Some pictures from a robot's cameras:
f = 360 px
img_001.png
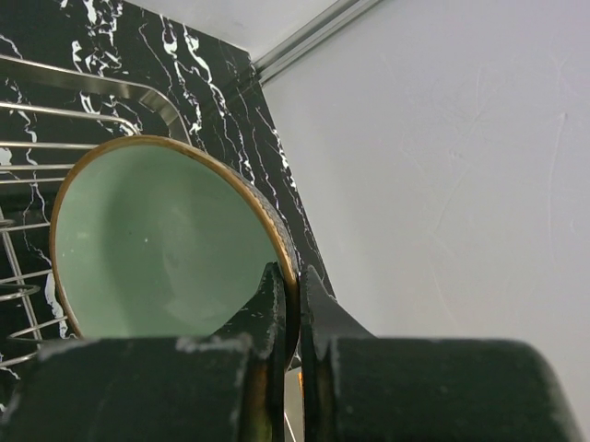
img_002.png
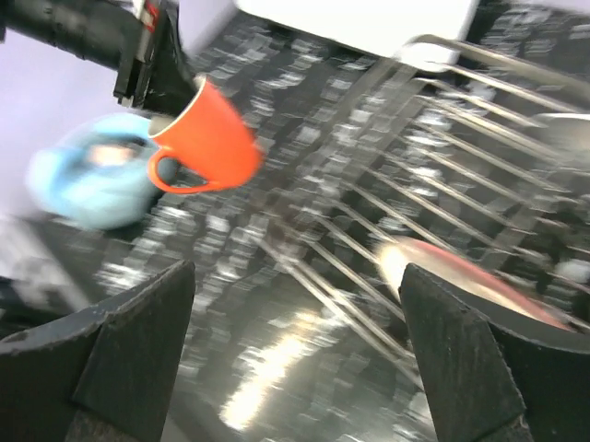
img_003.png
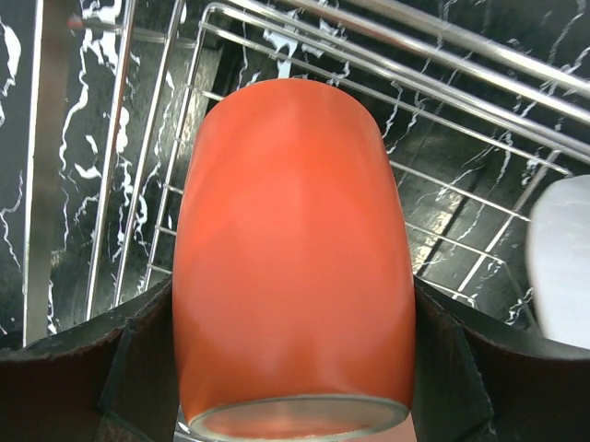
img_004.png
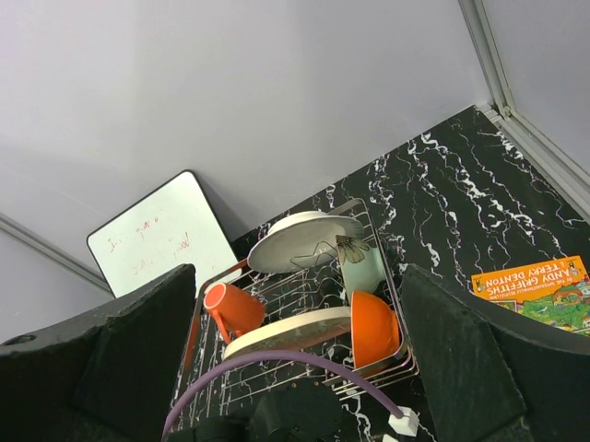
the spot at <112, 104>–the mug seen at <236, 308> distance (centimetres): 51
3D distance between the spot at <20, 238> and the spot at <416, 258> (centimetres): 103
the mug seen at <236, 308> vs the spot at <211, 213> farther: spot at <211, 213>
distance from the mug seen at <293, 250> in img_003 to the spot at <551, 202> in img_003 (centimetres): 22
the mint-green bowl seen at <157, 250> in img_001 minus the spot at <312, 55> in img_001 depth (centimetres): -38
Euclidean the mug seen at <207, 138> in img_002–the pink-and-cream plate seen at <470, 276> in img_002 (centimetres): 26
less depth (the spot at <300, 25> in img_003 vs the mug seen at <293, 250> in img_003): mug seen at <293, 250> in img_003
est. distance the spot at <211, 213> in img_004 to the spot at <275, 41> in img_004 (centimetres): 41
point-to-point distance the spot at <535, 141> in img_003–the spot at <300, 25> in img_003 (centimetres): 15
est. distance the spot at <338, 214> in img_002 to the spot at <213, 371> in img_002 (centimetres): 25
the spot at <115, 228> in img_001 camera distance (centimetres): 17
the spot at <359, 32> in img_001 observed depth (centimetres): 52
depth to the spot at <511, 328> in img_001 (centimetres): 47
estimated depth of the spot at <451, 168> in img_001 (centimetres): 48
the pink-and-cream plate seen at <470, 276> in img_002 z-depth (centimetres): 29
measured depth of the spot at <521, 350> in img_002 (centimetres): 7
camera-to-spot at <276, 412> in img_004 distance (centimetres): 30
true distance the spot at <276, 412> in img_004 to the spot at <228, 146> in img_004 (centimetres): 66
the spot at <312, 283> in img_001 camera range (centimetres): 12
